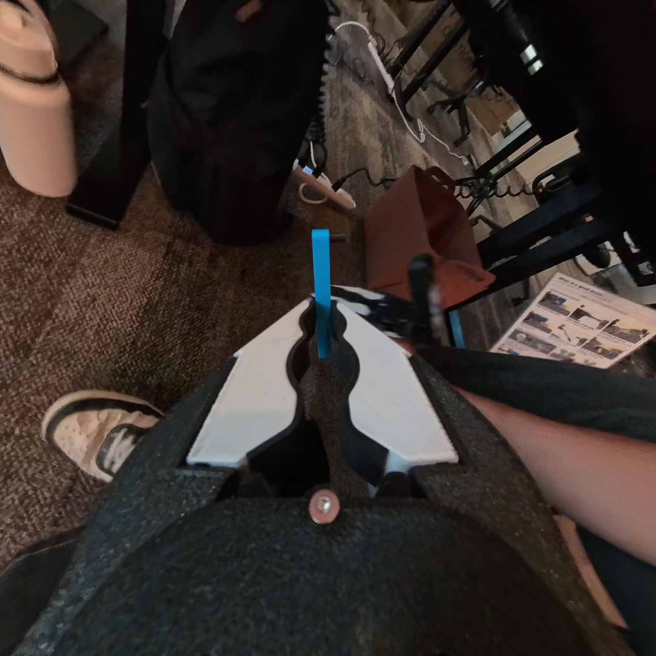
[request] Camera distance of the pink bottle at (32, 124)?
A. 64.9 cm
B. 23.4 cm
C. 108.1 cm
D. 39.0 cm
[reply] D.
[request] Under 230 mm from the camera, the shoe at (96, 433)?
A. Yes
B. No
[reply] B.
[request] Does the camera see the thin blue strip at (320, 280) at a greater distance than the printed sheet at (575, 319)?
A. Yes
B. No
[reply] B.
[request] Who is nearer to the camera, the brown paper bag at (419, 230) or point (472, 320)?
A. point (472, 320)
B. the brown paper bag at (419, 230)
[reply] B.
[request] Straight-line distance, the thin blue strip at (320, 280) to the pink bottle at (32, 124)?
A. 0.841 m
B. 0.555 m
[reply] B.
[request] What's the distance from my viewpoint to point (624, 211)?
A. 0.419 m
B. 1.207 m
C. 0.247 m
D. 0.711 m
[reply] D.
